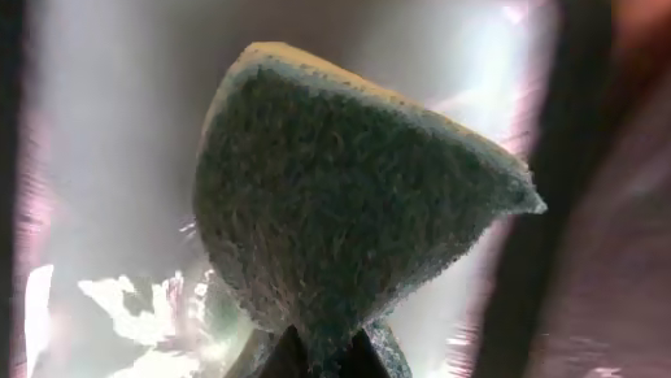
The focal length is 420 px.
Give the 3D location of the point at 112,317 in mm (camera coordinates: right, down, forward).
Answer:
(-82, 47, 150)

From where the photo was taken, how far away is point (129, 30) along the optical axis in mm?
136

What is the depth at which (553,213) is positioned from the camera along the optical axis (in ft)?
0.60

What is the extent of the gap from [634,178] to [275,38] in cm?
16.8

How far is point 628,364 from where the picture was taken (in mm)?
212

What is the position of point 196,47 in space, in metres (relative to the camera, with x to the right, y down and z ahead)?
(-0.047, -0.048, 0.142)

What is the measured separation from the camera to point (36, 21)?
0.13 m

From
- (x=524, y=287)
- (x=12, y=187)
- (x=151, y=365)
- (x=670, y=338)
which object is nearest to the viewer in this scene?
(x=12, y=187)

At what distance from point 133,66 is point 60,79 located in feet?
0.07

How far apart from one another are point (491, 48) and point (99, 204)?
155 mm

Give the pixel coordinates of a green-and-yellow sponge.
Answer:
(347, 187)

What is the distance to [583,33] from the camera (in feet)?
0.56

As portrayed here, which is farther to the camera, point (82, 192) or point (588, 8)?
point (588, 8)

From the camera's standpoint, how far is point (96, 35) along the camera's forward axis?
0.13 meters

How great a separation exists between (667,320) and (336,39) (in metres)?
0.21

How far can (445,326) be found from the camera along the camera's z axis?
0.18 m

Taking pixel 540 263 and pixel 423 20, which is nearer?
pixel 423 20

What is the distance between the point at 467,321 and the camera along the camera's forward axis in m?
0.18
